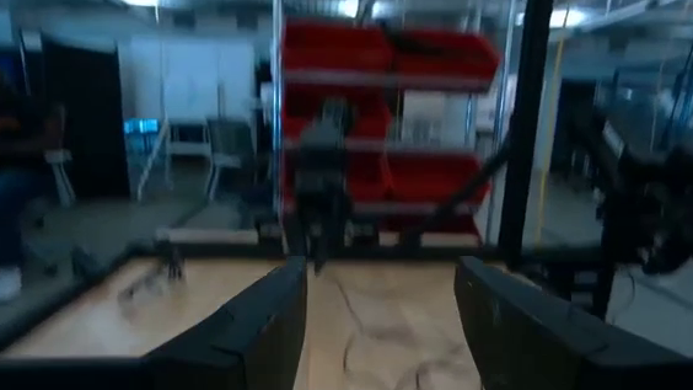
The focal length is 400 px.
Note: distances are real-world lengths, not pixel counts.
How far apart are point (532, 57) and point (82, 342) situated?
802 millimetres

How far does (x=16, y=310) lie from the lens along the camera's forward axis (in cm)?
205.7

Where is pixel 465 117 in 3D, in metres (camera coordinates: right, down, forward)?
(0.721, -0.470, 2.422)

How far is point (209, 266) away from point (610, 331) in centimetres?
73.2

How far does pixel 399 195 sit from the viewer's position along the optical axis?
77.97 inches

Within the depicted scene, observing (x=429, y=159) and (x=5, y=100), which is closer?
(x=429, y=159)

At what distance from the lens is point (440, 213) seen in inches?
30.59

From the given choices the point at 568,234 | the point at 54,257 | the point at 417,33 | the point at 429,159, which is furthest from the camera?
the point at 568,234

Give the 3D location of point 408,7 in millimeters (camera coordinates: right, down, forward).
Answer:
(551, -1657, 3553)

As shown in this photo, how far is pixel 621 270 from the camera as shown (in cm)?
72.2

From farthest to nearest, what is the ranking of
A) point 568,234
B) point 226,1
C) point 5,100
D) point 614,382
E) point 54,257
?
point 226,1
point 568,234
point 54,257
point 5,100
point 614,382

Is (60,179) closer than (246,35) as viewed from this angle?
Yes

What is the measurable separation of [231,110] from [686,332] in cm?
418.8

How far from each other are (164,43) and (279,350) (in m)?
5.00

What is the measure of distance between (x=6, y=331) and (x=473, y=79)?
191.8 cm

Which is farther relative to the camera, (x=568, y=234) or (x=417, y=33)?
(x=568, y=234)

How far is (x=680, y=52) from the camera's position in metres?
3.58

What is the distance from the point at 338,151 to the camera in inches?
24.17

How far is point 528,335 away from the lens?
70 mm

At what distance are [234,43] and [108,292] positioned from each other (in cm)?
435.7

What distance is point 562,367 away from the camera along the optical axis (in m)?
0.06

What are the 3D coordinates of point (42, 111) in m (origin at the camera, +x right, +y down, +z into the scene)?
(-1.935, -0.532, 2.523)

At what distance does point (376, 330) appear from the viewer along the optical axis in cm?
52.8
